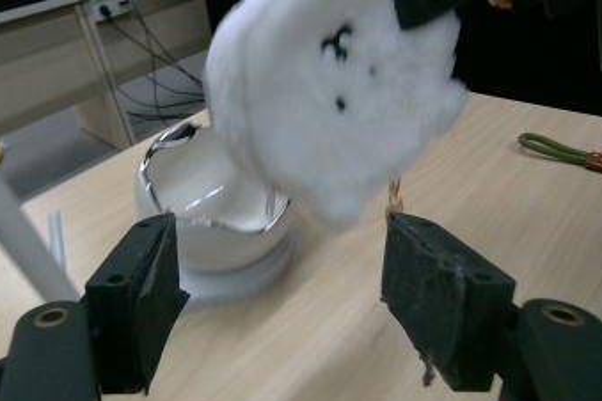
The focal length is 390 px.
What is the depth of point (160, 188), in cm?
28.1
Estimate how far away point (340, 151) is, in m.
0.190
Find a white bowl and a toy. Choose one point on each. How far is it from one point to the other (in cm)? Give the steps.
White bowl: at (219, 201), depth ≈ 30.3 cm
Toy: at (332, 98), depth ≈ 18.0 cm
Gap in the image plane ≈ 7.8 cm
Depth gap = 30.3 - 18.0 = 12.3 cm
Total distance = √(gap in the image plane² + depth gap²) = √(7.8² + 12.3²) = 14.6 cm
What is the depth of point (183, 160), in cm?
28.8
